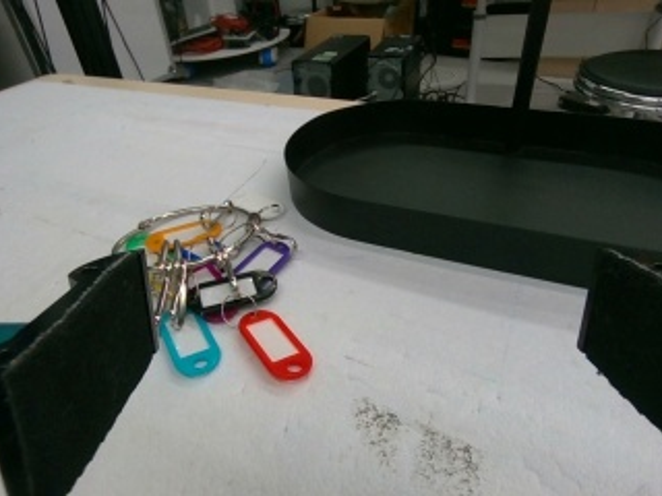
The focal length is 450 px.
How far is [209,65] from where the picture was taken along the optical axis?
9.952ft

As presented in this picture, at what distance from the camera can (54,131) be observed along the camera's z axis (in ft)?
1.511

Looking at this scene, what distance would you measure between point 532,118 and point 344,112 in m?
0.142

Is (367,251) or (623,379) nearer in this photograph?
(623,379)

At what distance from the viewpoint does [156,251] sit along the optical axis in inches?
10.80

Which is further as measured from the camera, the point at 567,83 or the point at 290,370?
the point at 567,83

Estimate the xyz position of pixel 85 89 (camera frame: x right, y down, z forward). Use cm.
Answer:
(-31.8, -20.5, 57.0)

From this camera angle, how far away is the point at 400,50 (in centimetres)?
174.6

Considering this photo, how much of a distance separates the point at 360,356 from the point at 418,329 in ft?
0.105

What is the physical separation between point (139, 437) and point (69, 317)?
0.458 ft

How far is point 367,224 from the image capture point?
0.866ft

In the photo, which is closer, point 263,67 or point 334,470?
point 334,470

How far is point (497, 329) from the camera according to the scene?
8.46 inches

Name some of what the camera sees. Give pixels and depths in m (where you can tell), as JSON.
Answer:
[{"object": "tray", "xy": [520, 222]}, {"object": "keys", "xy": [212, 284], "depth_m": 0.241}]

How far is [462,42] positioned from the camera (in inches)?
107.64

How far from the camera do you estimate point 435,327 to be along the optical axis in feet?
0.717

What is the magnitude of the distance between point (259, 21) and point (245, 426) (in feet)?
10.604

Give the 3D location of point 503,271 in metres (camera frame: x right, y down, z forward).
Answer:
(0.093, 0.013, 0.245)
